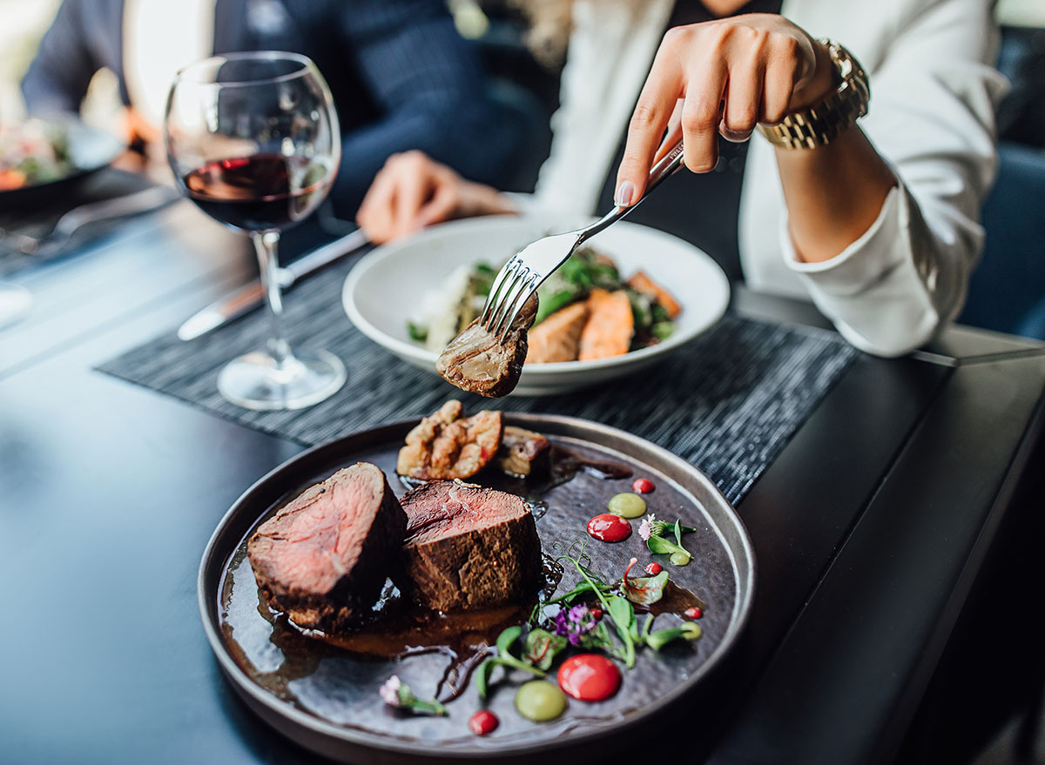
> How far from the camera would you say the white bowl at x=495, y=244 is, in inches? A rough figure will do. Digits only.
33
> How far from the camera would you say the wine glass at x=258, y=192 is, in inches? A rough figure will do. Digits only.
26
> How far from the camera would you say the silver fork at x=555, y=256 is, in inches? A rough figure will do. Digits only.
22
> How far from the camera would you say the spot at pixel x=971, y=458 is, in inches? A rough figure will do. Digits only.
25
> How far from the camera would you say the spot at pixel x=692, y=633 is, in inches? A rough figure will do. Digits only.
19
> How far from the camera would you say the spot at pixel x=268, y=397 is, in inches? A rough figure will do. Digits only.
28
